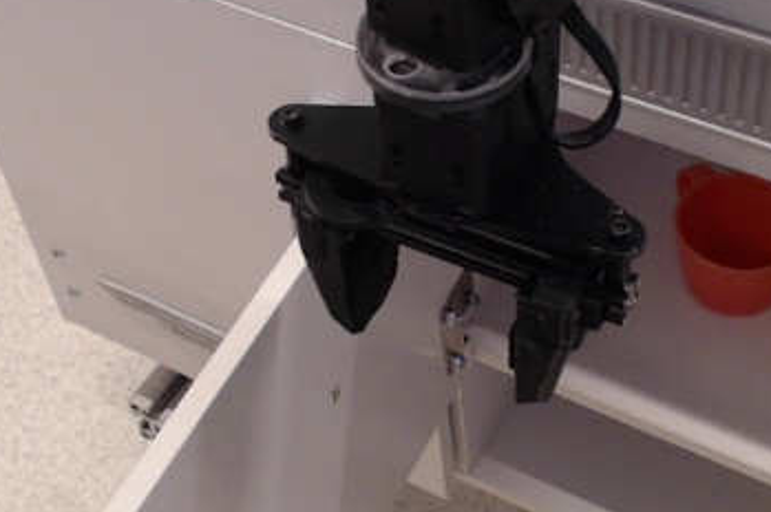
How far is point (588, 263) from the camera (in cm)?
33.0
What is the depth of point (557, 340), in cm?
33.7
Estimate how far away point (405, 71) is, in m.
0.294
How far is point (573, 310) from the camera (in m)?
0.329
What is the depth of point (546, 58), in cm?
32.9
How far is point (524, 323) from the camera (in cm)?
33.8
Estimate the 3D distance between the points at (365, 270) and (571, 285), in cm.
7.1
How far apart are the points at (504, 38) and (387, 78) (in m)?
0.027
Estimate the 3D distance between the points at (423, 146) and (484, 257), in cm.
4.2
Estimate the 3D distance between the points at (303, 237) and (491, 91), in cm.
8.9
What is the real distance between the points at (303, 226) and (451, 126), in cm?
6.7
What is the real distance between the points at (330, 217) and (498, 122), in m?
0.063
